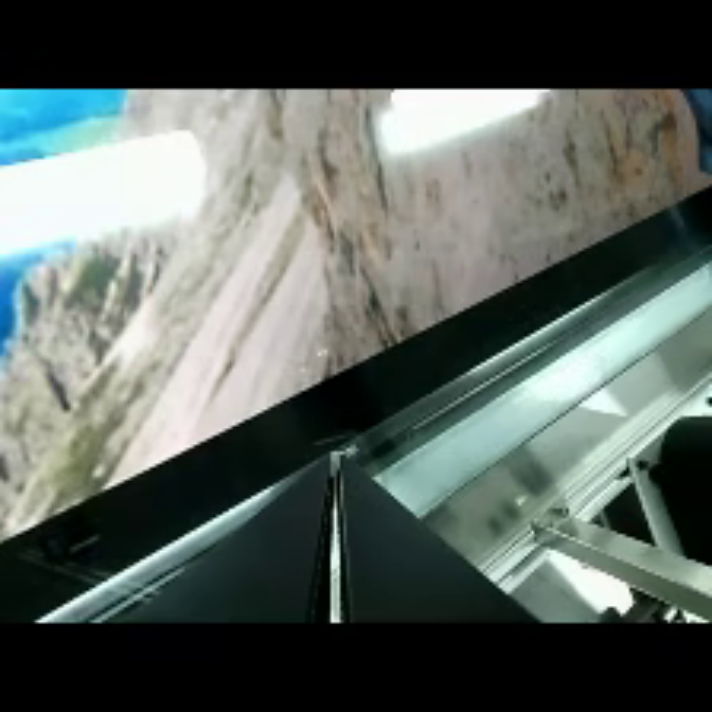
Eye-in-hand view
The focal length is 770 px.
- distance camera to the spot at pixel (271, 449): 46cm
- depth reading for the spot at pixel (119, 230): 42cm
- viewer distance to the spot at pixel (236, 214): 46cm
- the spot at pixel (684, 236) vs the spot at pixel (389, 449) farther: The spot at pixel (684, 236)
- camera proximity the spot at pixel (634, 246) vs the spot at pixel (462, 494): The spot at pixel (462, 494)
- line length the spot at pixel (462, 494) to the spot at pixel (634, 246): 33cm
